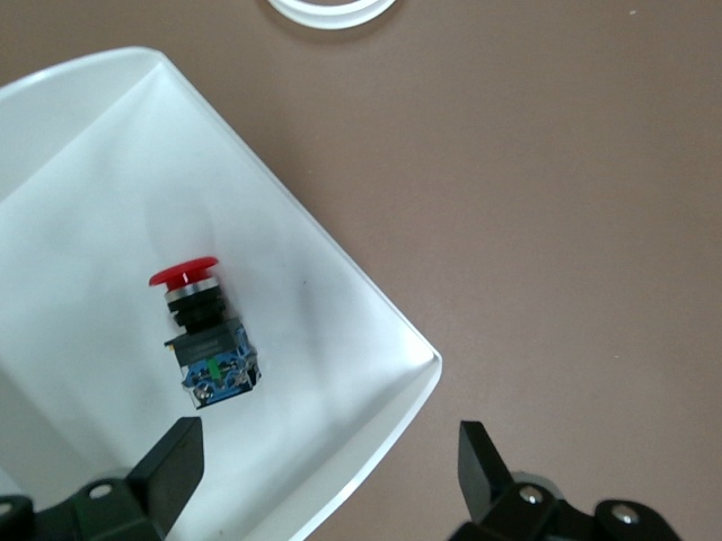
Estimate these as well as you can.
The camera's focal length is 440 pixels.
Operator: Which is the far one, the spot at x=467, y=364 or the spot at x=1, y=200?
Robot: the spot at x=467, y=364
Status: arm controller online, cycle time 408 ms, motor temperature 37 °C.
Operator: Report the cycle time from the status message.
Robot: 408 ms
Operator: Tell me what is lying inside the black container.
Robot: The container is white, not black; a push button switch is in it.
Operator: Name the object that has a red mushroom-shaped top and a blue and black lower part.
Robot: A push button switch
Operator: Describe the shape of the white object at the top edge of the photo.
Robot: It is curved like part of a ring.
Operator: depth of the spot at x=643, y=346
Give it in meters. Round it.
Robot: 0.40 m
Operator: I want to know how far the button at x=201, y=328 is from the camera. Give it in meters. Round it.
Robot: 0.24 m
